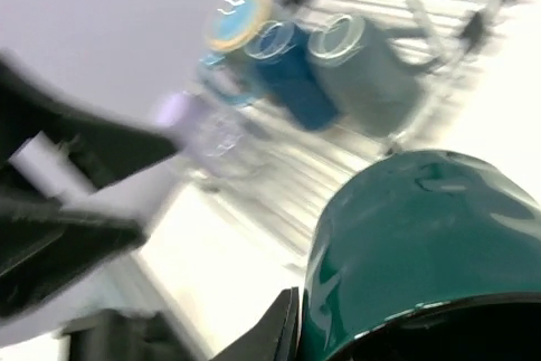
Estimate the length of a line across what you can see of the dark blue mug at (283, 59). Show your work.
True size ≈ 12.5 cm
Edges: (267, 21), (315, 129)
Apparent size = √((315 - 267)² + (129 - 21)²) = 118 px
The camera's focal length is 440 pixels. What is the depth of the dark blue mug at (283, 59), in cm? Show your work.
Distance from the camera = focal length · true size / apparent size = 440 · 12.5 / 118 = 46.6 cm
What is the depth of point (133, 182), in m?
0.71
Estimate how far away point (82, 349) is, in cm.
44.9
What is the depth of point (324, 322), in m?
0.09
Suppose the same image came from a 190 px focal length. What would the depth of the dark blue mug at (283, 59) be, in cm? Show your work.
Distance from the camera = focal length · true size / apparent size = 190 · 12.5 / 118 = 20.1 cm
